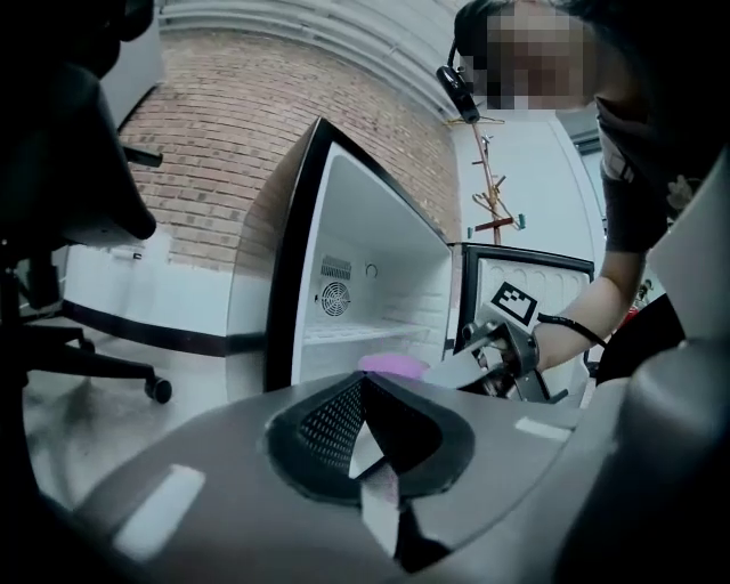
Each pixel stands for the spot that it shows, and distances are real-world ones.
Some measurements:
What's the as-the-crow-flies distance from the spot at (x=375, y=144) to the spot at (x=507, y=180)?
Estimated: 114.5 cm.
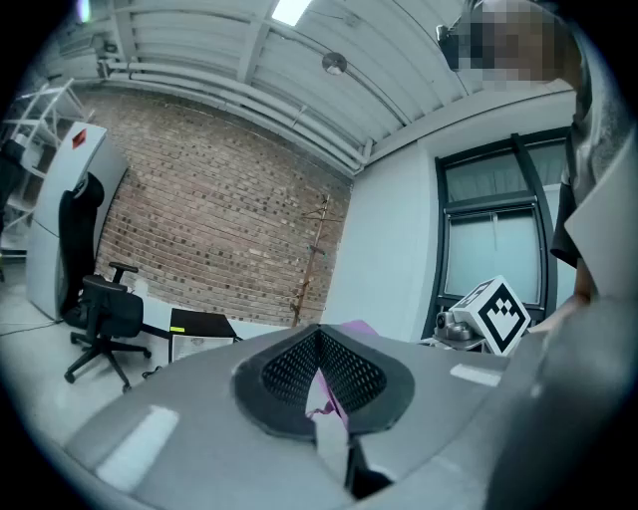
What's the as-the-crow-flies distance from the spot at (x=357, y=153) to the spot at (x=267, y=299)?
Estimated: 191.2 cm.
